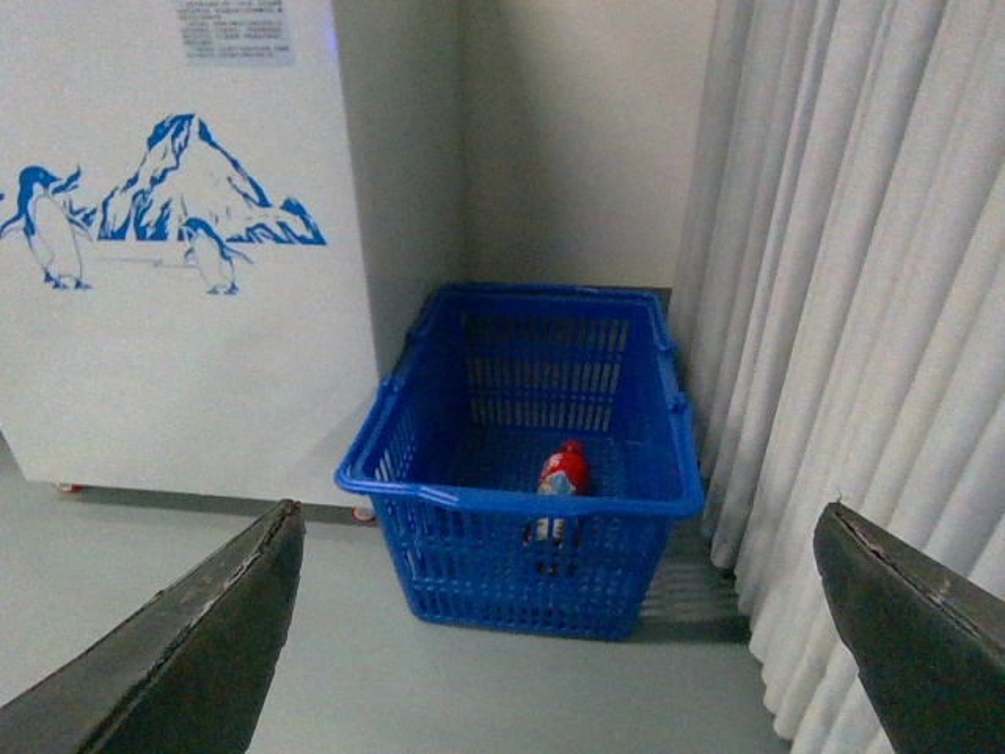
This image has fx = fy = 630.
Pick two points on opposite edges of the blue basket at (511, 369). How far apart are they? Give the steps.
Real size: about 33.6 cm
Opposite edges: (353, 443), (696, 472)
Apparent size = sqrt((696 - 353)^2 + (472 - 443)^2) = 344 px
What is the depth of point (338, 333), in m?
0.69
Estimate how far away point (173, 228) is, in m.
0.64
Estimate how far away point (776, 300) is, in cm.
59.3
